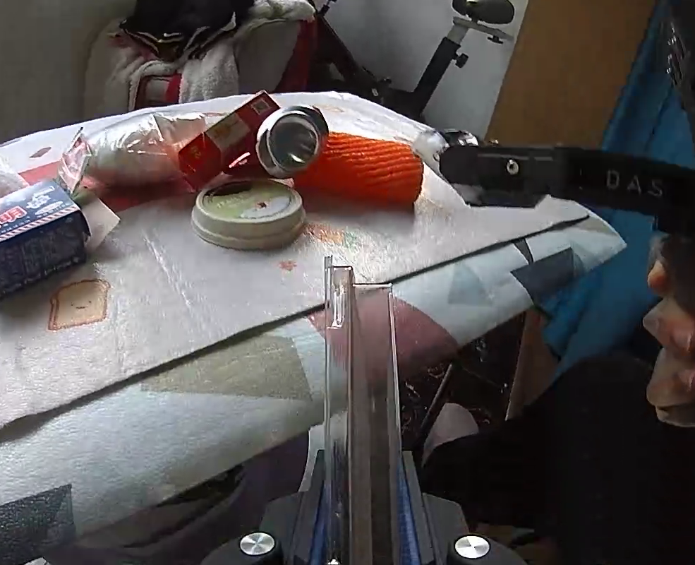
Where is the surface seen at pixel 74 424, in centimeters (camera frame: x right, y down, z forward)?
(-13.1, 6.1, 16.8)

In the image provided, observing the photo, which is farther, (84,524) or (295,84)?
(295,84)

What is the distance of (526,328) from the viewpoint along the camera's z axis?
1.073 metres

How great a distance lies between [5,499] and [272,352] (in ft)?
0.522

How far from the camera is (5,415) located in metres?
0.157

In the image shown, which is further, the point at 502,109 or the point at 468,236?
the point at 502,109

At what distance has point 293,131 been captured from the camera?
333mm

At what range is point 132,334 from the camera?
0.711ft

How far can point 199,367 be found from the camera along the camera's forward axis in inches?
8.25

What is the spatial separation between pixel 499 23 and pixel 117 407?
1475mm

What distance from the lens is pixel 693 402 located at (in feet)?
0.490

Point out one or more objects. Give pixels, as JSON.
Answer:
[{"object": "clear plastic case", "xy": [362, 419]}]

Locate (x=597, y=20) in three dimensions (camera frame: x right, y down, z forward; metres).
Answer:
(0.582, -0.667, 0.784)

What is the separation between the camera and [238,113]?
32.3cm

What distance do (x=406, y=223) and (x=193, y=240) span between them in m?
0.174

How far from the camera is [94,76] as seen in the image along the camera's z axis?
1.048 meters

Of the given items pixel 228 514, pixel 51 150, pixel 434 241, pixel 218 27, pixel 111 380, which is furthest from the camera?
pixel 218 27

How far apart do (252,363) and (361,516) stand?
0.135m
